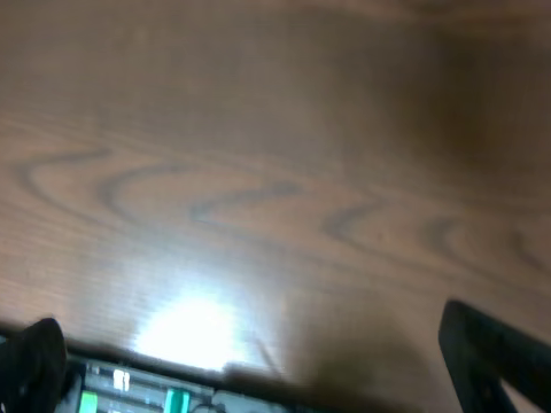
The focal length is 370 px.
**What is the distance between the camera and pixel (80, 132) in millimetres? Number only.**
373

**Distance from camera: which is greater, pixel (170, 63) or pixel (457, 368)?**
pixel (170, 63)

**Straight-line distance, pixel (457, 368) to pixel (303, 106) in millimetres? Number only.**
316

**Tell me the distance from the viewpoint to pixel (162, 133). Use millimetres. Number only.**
374

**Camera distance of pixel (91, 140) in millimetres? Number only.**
373

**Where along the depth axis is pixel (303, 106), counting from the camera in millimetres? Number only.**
375

